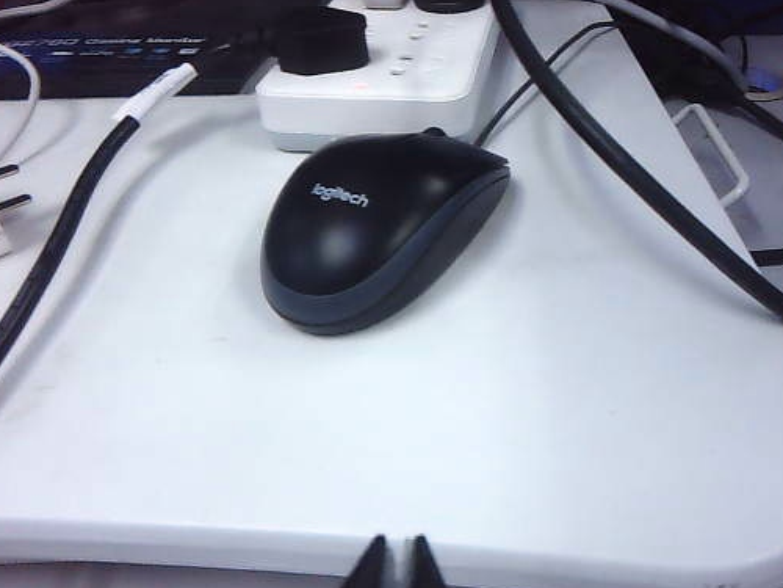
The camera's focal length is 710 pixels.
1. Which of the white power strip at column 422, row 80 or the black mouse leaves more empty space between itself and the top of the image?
The black mouse.
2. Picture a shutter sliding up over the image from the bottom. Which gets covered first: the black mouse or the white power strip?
The black mouse.
